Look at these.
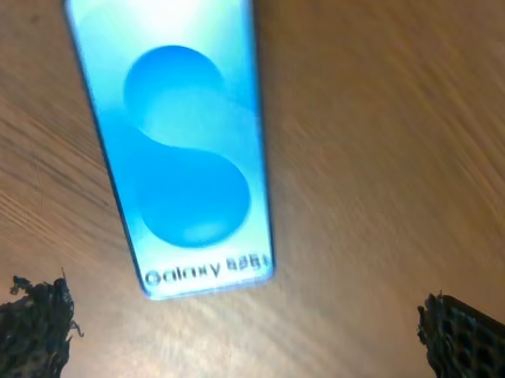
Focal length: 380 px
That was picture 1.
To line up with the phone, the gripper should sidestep left.
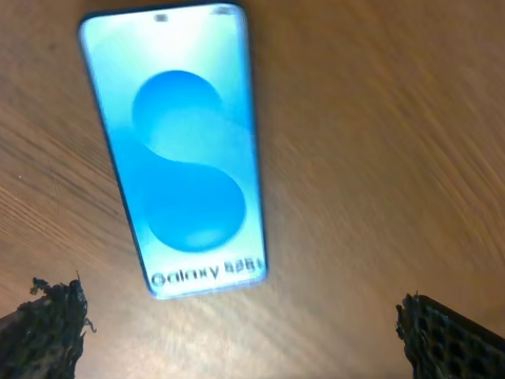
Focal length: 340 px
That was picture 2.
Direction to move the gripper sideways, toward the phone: left.
